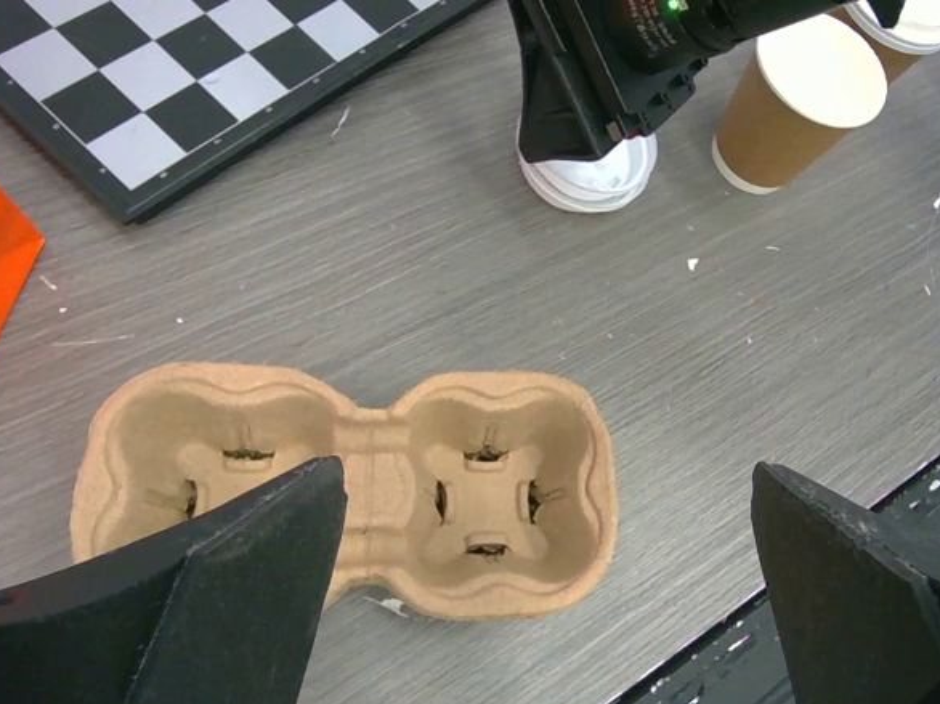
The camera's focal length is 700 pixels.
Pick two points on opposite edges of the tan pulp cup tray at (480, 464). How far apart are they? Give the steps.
Real size ≈ 21.2 cm
Opposite edges: (77, 484), (615, 499)
Size in pixels = √((615 - 77)² + (499 - 484)²) = 538 px
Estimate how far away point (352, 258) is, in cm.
40.3
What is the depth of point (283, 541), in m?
0.12
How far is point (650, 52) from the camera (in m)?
0.30
